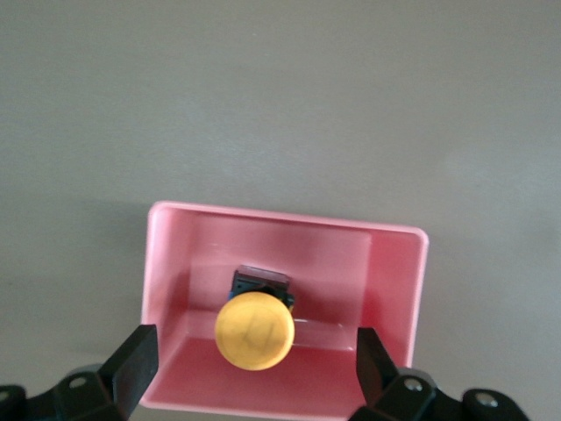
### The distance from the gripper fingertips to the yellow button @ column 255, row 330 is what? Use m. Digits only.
0.004

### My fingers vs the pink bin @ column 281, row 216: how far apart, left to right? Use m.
right 0.011

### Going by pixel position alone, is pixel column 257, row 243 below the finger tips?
no

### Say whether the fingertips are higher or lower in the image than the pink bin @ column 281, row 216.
lower

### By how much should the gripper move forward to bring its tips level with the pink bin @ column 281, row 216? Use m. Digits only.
0.020

